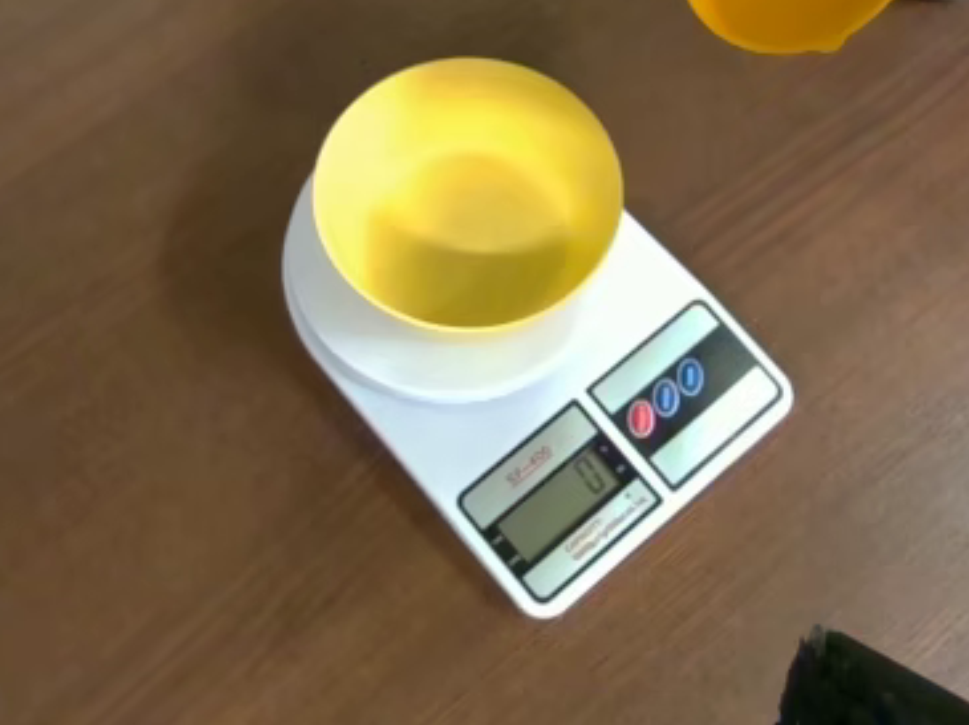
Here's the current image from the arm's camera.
> For this frame, decide whether the end effector is aligned with the pale yellow bowl located at (468, 189) to within 3cm. Answer yes or no.
no
> Say whether the arm needs to shift left or right to align with the white scale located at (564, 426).
right
> How far ahead of your fingertips is the pale yellow bowl located at (468, 189), counting only the way the gripper faces (cm)? Number only.
30.7
> If we only count the gripper's forward direction, how far is the white scale from the fingertips (cm)? Number only.
24.7
